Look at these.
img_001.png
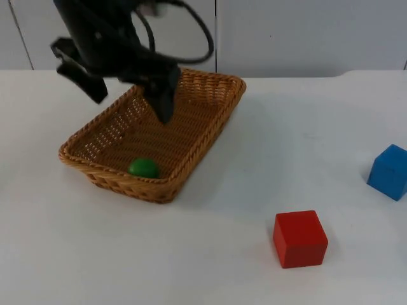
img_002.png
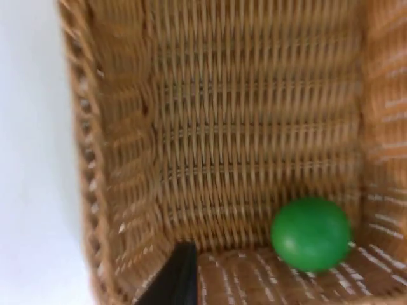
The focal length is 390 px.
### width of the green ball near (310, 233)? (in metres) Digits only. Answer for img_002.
0.043

